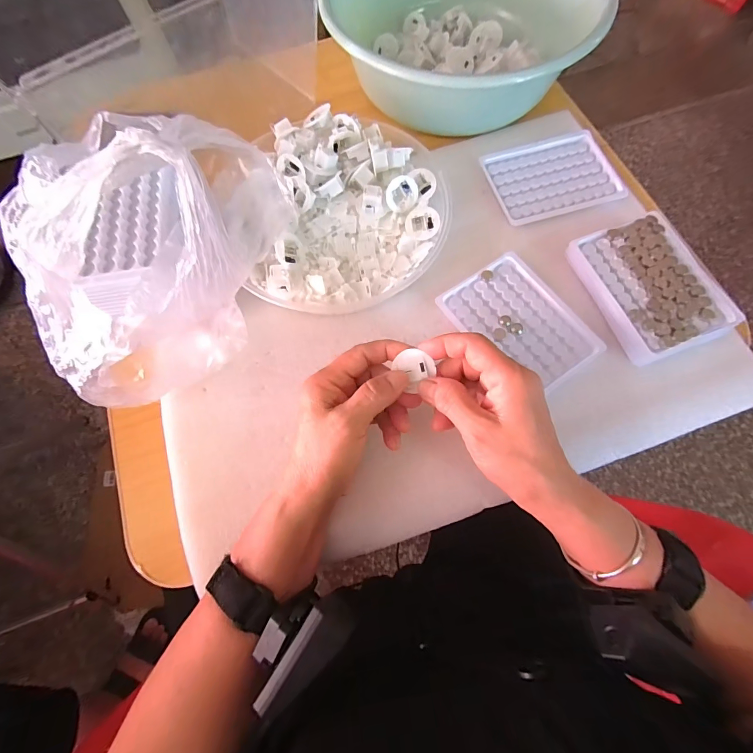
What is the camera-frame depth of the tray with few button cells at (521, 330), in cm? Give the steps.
Edge pixels: (470, 276), (569, 374)
Actual size across the view ≈ 13.0 cm
Size in pixels = √((569 − 470)² + (374 − 276)²) = 139 px
Focal length ≈ 370 px
Depth = focal length × actual size ÷ size in pixels = 370 × 13.0 ÷ 139 = 34.6 cm
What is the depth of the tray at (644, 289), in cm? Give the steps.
Edge pixels: (618, 227), (692, 347)
Actual size across the view ≈ 12.8 cm
Size in pixels = √((692 − 618)² + (347 − 227)²) = 141 px
Depth = focal length × actual size ÷ size in pixels = 370 × 12.8 ÷ 141 = 33.6 cm
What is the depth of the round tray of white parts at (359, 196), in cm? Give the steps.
Edge pixels: (328, 104), (328, 314)
Actual size across the view ≈ 20.4 cm
Size in pixels = 314 − 104 = 210 px
Depth = focal length × actual size ÷ size in pixels = 370 × 20.4 ÷ 210 = 35.9 cm
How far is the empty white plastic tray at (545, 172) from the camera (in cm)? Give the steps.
Edge pixels: (494, 194), (609, 163)
Actual size across the view ≈ 12.8 cm
Size in pixels = √((609 − 494)² + (194 − 163)²) = 119 px
Depth = focal length × actual size ÷ size in pixels = 370 × 12.8 ÷ 119 = 39.8 cm
